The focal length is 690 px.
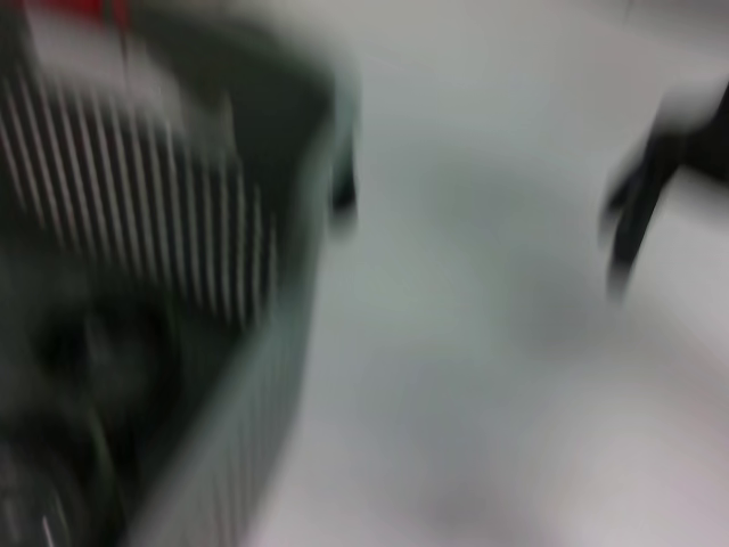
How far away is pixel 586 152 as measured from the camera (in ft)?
2.051

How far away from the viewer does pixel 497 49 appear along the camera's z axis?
72.5 centimetres

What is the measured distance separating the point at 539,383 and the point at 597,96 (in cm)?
36.1

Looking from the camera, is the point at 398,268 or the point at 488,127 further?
the point at 488,127

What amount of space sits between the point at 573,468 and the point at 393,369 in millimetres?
122

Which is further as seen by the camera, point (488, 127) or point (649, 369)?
point (488, 127)

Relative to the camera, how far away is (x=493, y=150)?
2.000 feet

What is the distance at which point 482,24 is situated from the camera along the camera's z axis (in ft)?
2.484

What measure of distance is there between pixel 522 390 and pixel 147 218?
0.253m

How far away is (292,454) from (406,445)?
0.067 meters

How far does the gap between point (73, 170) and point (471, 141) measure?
0.353m

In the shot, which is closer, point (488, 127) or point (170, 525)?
point (170, 525)

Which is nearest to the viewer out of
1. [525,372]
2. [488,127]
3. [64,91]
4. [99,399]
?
[64,91]

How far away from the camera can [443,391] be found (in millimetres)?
440

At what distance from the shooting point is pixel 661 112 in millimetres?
683

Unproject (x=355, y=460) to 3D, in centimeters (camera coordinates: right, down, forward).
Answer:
(-0.1, 10.6, 40.1)

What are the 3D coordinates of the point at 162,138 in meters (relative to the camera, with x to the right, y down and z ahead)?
(-0.096, -0.069, 0.344)

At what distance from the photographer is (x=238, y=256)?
0.374 meters

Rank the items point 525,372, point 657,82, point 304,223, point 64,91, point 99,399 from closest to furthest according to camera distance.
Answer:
point 304,223, point 64,91, point 99,399, point 525,372, point 657,82

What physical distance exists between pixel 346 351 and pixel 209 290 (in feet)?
0.332

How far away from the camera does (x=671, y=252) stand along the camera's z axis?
554 millimetres

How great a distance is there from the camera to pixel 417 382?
0.442m

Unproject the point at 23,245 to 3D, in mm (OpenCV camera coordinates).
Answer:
(-203, -20, 426)
